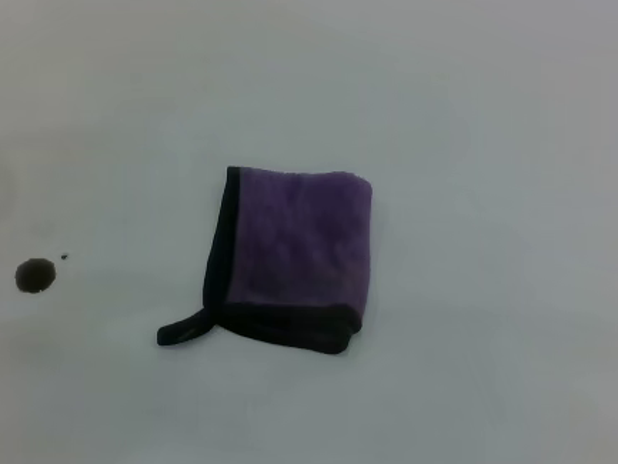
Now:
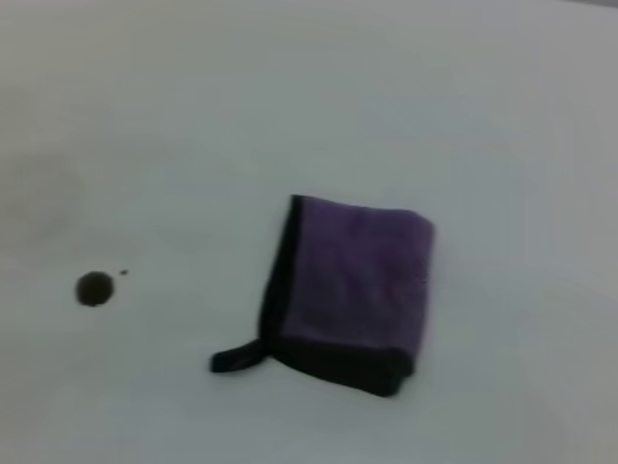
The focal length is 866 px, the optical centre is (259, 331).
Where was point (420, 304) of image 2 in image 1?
[362, 262]
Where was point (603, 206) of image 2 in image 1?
[531, 155]
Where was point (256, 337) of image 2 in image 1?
[202, 308]
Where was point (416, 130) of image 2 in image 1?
[345, 98]
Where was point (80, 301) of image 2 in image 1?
[23, 289]
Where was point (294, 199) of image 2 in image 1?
[231, 171]
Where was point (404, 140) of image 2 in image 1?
[334, 108]
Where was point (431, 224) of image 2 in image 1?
[368, 184]
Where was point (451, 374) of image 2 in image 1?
[398, 327]
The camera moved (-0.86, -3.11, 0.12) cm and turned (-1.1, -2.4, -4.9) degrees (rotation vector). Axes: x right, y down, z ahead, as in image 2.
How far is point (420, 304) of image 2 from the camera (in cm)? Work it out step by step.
Match in image 1: (362, 262)
Lens distortion: small
With the camera's turn undone = (362, 262) rotated by (1.1, 2.4, 4.9) degrees = (405, 255)
Shift in y = 255 - 304 = -49 px
Pixels from centre = 255 - 331 = -76 px
Depth = (focal length * move down - pixels from centre * move ahead) / shift = (866 * (-3.11) - (-76) * 0.12) / (-49) = (-2693.26 - (-9.12)) / (-49) = -2684.14 / (-49) = 54.8 cm
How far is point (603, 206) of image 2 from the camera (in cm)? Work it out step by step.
Match in image 1: (531, 155)
Lens distortion: small
With the camera's turn undone = (531, 155) rotated by (1.1, 2.4, 4.9) degrees = (588, 161)
Shift in y = 161 - 206 = -45 px
Pixels from centre = 161 - 331 = -170 px
Depth = (focal length * move down - pixels from centre * move ahead) / shift = (866 * (-3.11) - (-170) * 0.12) / (-45) = (-2693.26 - (-20.4)) / (-45) = -2672.86 / (-45) = 59.4 cm
